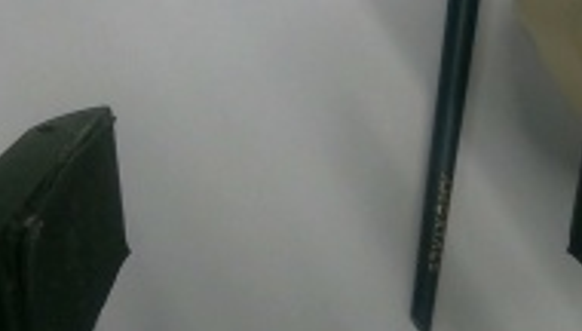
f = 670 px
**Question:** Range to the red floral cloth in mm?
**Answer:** I don't see the red floral cloth anywhere in the frame.

**Question:** Give the pixel coordinates of a slim dark-teal brush.
**Answer:** 448,154

